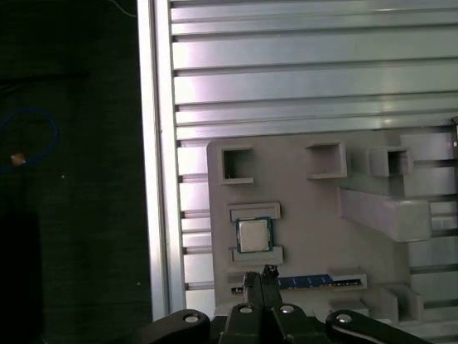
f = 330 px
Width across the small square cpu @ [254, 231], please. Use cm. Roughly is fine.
About 4 cm across.
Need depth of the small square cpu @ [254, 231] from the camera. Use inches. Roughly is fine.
It's 14 in away.
